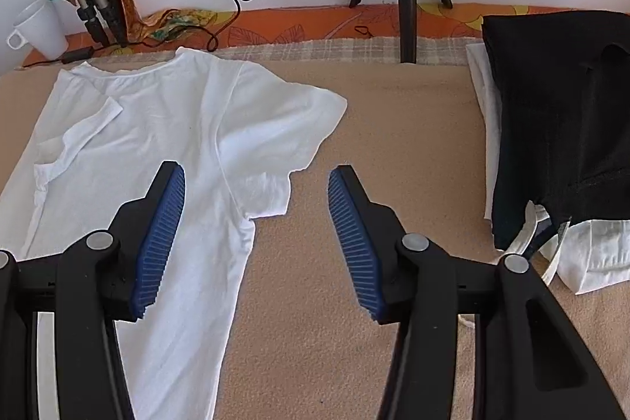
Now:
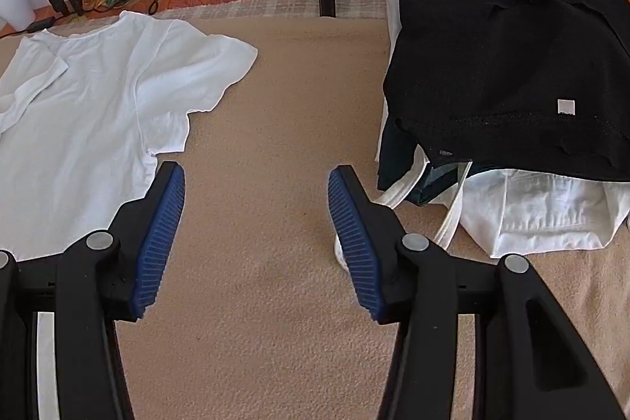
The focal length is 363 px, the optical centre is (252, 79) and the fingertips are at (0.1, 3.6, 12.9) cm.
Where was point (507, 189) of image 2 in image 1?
[592, 235]
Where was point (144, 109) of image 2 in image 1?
[229, 166]
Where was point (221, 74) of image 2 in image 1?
[311, 126]
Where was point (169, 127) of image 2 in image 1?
[266, 189]
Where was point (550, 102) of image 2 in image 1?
out of view
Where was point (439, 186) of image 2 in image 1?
[541, 239]
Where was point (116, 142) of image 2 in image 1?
[202, 203]
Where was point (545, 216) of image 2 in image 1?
[617, 254]
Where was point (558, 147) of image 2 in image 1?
out of view
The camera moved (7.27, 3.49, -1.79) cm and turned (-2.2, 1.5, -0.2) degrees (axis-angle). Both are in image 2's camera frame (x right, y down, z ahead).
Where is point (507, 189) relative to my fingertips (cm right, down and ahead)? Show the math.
Match in image 1: (592, 235)
Lens distortion: too large to triangulate
Depth ≈ 17.1 cm
Right of the camera ≈ 15.4 cm
Down from the camera ≈ 6.7 cm
Offset = (right, down, depth) - fingertips = (15.4, 6.7, 17.1) - (0.1, 3.6, 12.9) = (15.3, 3.1, 4.2) cm
Would the fingertips close on that exact spot? no
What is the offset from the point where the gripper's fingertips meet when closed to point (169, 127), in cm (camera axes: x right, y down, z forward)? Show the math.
Match in image 1: (266, 189)
Lens distortion: small
With the camera's turn undone = (266, 189) rotated by (2.2, -1.5, 0.2) degrees = (256, 174)
Parallax in x = 256 - 169 = 87 px
Pixels from centre = 256 - 252 = 4 px
Depth = (focal length · move right - pixels from centre · move ahead) / parallax = (363 · 7.27 - 4 · (-1.79)) / 87 = (2639.01 - (-7.16)) / 87 = 2646.17 / 87 = 30.4 cm
Right of the camera ≈ -7.2 cm
Down from the camera ≈ 4.2 cm
Offset = (right, down, depth) - fingertips = (-7.2, 4.2, 30.4) - (0.1, 3.6, 12.9) = (-7.3, 0.6, 17.5) cm
Would the fingertips close on that exact spot? no
